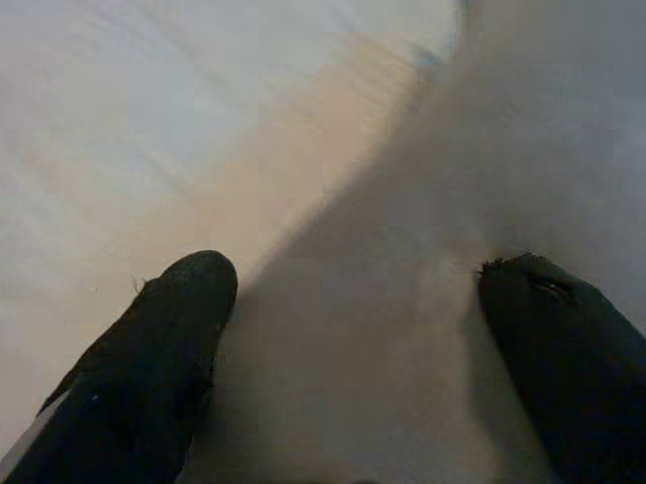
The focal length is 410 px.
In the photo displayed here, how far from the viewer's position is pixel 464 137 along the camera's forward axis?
0.115 meters

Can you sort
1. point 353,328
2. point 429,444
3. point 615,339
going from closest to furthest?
point 615,339 → point 429,444 → point 353,328

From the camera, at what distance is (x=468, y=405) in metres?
0.084

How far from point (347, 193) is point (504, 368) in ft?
0.192

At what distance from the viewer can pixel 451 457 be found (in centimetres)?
8.2

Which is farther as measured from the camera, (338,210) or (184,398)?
(338,210)

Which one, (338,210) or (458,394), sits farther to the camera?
(338,210)

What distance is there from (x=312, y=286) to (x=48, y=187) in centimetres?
13.7

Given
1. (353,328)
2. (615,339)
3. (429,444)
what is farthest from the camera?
(353,328)

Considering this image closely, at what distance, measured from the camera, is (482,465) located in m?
0.081

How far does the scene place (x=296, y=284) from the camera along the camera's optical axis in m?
0.106

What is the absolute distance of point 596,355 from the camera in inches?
2.53

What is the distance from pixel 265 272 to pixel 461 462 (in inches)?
2.39

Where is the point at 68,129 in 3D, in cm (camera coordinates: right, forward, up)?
(-11.9, 18.7, 5.3)

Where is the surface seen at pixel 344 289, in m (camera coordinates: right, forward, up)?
(0.005, 0.110, -0.012)

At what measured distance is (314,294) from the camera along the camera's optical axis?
0.361 ft

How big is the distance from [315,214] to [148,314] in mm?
56

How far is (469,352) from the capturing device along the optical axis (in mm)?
90

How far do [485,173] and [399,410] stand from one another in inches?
2.75

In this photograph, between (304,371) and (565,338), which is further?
(304,371)

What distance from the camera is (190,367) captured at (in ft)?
0.235

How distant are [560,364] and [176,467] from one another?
6.9 cm

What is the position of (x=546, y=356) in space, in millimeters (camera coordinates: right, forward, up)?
(40, 75, -21)
